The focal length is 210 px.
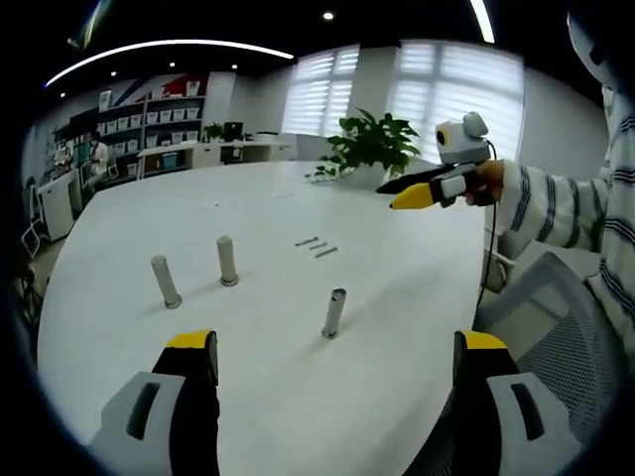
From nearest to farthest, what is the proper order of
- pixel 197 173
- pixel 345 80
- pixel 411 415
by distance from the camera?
1. pixel 411 415
2. pixel 197 173
3. pixel 345 80

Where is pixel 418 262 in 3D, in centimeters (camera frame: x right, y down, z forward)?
(17.2, 3.9, 39.7)

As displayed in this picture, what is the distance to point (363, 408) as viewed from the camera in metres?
0.145

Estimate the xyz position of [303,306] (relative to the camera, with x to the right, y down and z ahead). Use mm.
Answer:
(-36, 79, 249)

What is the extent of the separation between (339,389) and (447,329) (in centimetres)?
17.5

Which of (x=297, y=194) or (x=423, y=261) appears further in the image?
(x=297, y=194)

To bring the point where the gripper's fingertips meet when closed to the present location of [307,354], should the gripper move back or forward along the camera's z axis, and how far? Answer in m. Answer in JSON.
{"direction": "forward", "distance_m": 0.076}

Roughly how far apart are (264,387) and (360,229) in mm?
392

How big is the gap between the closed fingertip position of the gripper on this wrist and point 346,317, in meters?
0.135

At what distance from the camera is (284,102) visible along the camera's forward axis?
3642 millimetres

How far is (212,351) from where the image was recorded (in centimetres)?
8.3

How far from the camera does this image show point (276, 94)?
3.745 meters

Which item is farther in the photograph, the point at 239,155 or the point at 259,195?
the point at 239,155

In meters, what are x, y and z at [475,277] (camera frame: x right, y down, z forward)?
(0.313, 0.075, 0.380)

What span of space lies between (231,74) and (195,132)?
5.848 ft

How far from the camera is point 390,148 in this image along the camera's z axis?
81.8 centimetres

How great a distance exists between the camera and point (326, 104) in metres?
2.983

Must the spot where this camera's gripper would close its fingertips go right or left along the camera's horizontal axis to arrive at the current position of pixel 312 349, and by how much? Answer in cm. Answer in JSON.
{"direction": "left", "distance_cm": 2.4}

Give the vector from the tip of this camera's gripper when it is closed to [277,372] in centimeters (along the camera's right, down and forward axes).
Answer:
(-5.5, 6.3, 5.1)

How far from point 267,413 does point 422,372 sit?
0.162 metres

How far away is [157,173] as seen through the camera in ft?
10.431

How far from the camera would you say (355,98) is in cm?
254.8

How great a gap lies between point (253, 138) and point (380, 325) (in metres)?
3.903

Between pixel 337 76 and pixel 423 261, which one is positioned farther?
pixel 337 76

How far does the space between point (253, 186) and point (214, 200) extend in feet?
0.599

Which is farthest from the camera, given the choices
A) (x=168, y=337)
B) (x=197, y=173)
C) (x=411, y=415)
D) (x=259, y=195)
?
(x=197, y=173)

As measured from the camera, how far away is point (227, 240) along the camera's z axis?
9.10 inches
